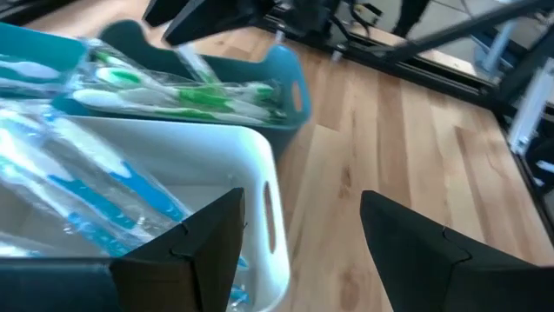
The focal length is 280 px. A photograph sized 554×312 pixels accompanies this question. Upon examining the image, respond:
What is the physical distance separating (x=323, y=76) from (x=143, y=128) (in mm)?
332

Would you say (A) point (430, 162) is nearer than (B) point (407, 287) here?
No

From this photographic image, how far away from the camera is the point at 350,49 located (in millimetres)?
518

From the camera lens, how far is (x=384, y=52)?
1.703 feet

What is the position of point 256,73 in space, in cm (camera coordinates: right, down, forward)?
(-2.5, -10.5, 35.9)

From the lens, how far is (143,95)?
24.1 centimetres

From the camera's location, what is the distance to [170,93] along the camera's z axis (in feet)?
0.863

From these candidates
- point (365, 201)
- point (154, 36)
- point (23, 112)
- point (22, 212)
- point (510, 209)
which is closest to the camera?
point (365, 201)

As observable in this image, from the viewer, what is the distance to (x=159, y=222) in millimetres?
209

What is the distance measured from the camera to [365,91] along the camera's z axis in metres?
0.470

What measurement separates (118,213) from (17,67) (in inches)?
7.77

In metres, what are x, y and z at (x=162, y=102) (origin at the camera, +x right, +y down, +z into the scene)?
(-0.102, -0.047, 0.251)

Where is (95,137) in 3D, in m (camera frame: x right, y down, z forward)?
(-0.130, -0.013, 0.201)

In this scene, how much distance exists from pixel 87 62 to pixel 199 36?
10.3 cm

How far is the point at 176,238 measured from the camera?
0.067 m

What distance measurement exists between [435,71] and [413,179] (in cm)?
30.1

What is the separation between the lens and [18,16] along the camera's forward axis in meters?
0.376

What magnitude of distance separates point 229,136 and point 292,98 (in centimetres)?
11.9

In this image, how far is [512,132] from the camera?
1.544ft

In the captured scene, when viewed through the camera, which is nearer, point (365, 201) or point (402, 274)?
point (402, 274)

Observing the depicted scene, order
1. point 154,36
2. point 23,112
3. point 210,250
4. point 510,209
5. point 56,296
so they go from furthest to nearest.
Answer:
1. point 154,36
2. point 510,209
3. point 23,112
4. point 210,250
5. point 56,296

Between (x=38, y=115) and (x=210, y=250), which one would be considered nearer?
(x=210, y=250)

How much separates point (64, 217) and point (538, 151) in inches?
29.61
